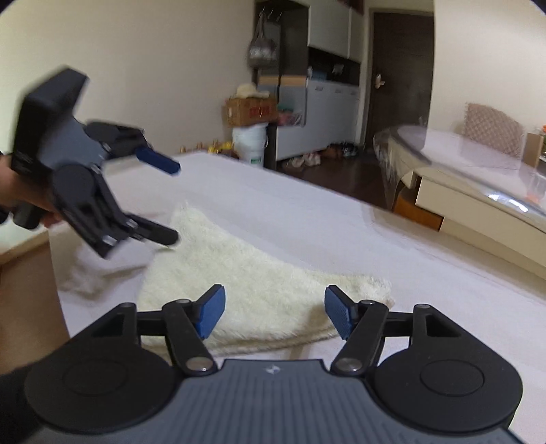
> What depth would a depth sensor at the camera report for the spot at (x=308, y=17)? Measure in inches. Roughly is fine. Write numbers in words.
seventy inches
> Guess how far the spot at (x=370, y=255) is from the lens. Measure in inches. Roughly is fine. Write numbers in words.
ten inches
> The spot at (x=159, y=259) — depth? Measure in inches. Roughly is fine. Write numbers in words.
nine inches
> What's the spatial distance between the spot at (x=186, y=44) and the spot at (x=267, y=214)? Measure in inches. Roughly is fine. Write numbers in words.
seventy-eight inches
